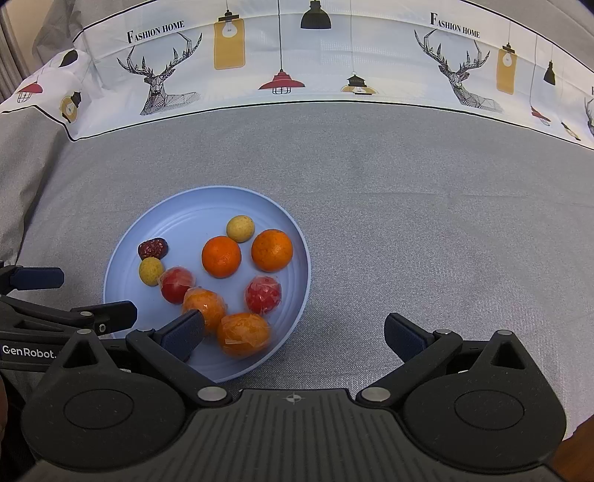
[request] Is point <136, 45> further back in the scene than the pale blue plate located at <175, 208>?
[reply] Yes.
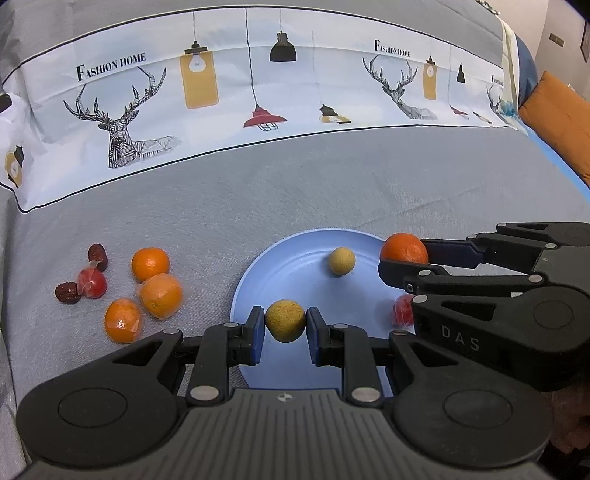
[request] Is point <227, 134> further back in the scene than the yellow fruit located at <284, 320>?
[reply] Yes.
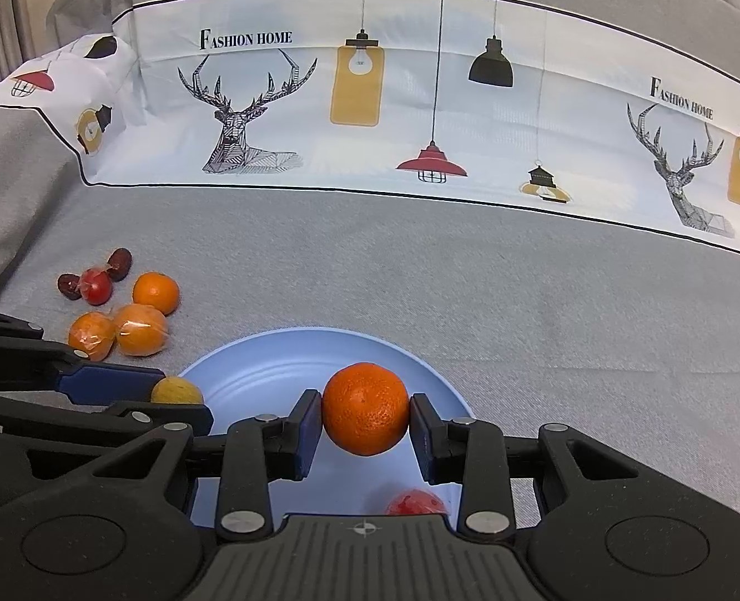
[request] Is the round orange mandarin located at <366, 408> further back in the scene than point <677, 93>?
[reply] No.
